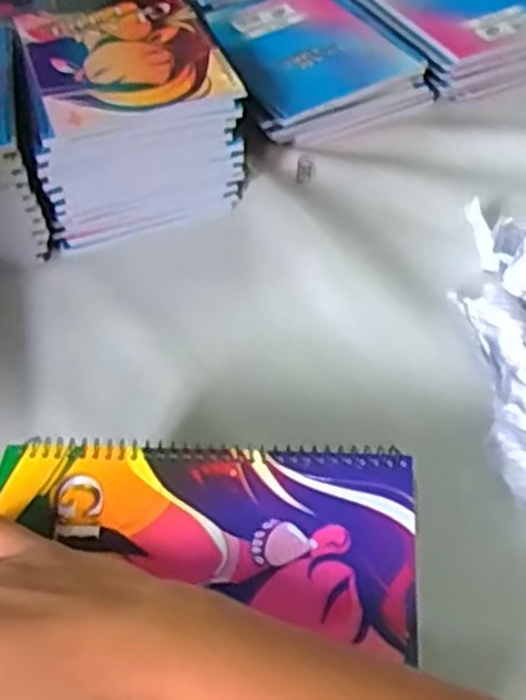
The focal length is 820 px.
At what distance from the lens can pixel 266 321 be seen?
609 mm

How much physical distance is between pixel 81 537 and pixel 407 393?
0.255 metres

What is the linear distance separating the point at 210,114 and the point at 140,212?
4.27 inches

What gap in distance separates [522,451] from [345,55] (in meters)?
0.429

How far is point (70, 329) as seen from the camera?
23.87 inches

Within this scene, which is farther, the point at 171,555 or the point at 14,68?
the point at 14,68

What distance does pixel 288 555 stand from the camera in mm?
365

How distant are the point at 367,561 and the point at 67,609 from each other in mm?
124

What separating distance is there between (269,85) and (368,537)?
18.51 inches

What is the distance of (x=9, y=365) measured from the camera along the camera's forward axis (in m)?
0.585

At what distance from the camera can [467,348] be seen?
21.95 inches

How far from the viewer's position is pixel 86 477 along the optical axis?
1.310 feet

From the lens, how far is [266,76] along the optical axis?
71.9 centimetres

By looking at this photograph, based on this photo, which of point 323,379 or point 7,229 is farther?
point 7,229

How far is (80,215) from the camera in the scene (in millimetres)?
662

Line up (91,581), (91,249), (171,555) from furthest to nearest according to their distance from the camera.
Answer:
(91,249) → (171,555) → (91,581)

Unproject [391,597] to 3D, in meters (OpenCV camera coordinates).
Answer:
(0.053, 0.101, 0.349)

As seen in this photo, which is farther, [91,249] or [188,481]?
[91,249]

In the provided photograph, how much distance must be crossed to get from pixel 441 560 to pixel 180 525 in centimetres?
17.6

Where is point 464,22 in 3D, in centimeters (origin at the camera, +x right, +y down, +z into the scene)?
(19.3, -31.3, 75.7)

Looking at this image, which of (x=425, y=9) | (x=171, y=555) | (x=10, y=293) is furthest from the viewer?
(x=425, y=9)

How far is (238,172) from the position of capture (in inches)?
26.63

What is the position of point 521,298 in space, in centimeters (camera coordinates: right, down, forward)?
(17.0, -3.4, 53.5)
